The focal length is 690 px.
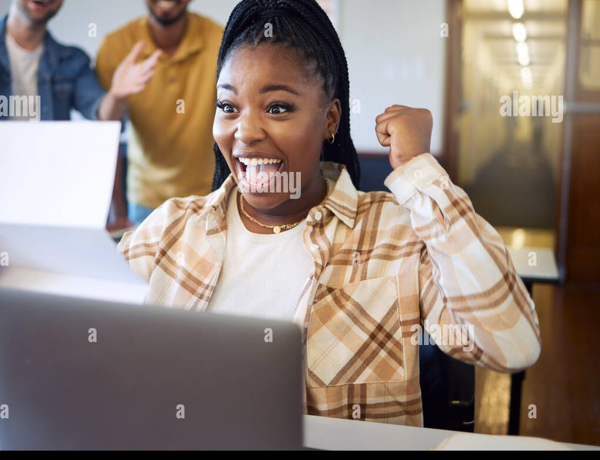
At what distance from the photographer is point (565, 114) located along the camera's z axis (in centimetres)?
451

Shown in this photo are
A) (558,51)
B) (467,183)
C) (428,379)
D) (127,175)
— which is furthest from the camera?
(558,51)

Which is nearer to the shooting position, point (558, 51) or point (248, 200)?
point (248, 200)

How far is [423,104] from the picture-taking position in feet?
15.2

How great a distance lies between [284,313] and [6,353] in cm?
54

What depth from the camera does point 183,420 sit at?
64 centimetres

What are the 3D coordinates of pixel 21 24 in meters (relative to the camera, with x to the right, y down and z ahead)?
(-1.04, -0.77, 2.54)

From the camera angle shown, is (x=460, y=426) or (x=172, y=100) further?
(x=172, y=100)

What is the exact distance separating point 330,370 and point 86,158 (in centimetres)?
49

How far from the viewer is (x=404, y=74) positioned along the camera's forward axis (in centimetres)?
460

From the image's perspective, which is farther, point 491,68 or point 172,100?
point 491,68

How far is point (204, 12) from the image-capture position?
188 inches

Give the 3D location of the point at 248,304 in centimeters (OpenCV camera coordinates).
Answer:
(-9, 12, 116)

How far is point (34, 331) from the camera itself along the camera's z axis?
25.6 inches

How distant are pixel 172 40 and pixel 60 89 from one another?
52 centimetres

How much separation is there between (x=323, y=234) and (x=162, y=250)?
29 centimetres

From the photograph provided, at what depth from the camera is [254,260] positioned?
1201 mm

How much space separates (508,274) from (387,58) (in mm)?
3760

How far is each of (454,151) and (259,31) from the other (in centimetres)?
376

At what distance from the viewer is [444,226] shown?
3.39 feet

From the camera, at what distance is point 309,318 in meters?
1.11

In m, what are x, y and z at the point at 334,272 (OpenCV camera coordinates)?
(0.06, 0.07, 1.15)

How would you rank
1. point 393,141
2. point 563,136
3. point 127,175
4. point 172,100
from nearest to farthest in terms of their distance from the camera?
point 393,141 → point 172,100 → point 127,175 → point 563,136
